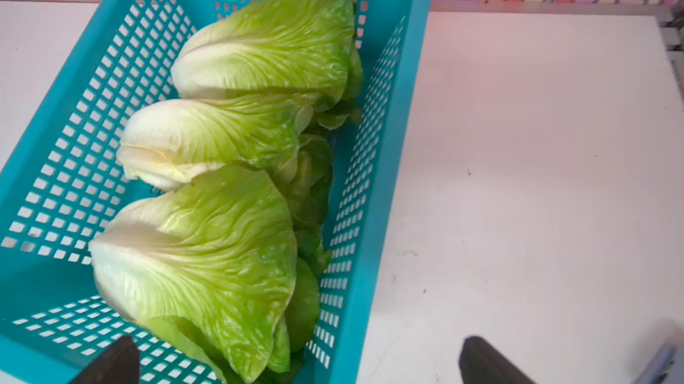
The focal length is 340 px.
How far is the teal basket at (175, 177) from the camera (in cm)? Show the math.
Real size: about 26.8 cm
Endpoints: (17, 145), (387, 220)
Size in the image = sqrt((387 - 17)^2 + (220 - 145)^2) = 378 px
Distance from the camera = focal length * real size / size in the image = 340 * 26.8 / 378 = 24.1 cm
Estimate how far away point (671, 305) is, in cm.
27.1
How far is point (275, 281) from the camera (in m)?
0.194
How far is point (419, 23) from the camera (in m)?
0.262
